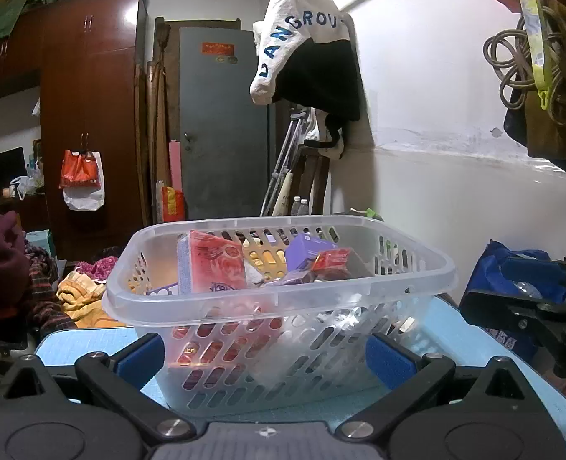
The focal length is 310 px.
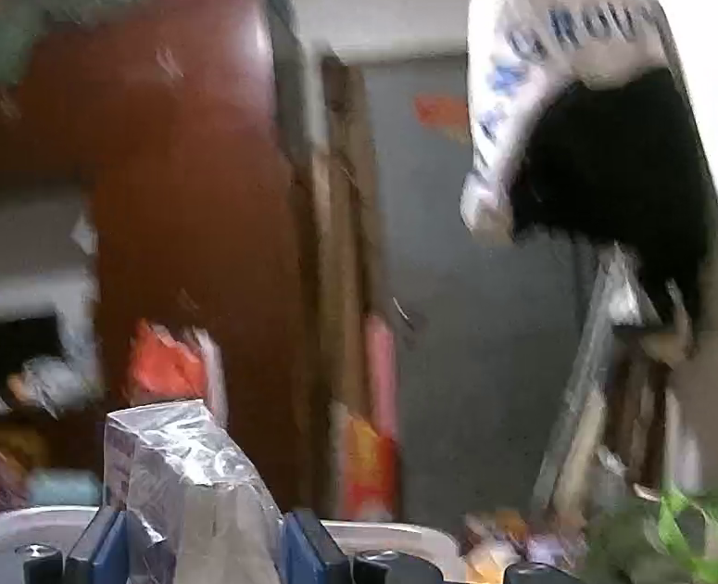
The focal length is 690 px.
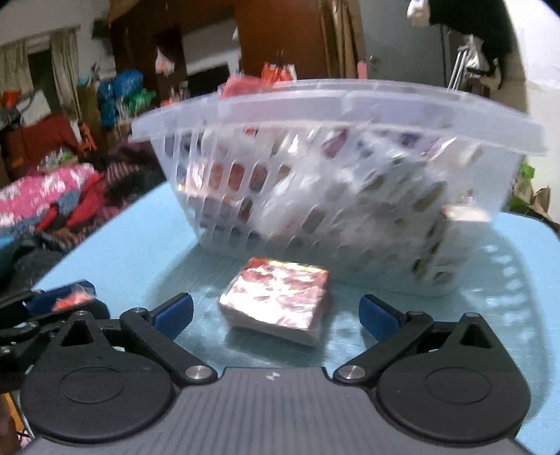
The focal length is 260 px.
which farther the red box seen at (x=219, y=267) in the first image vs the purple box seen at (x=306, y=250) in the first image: the purple box
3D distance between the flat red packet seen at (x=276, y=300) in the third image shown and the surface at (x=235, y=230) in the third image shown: 0.09 m
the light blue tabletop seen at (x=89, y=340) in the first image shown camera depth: 0.31 m
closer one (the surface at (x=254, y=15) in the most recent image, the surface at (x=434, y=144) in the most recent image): the surface at (x=434, y=144) in the most recent image
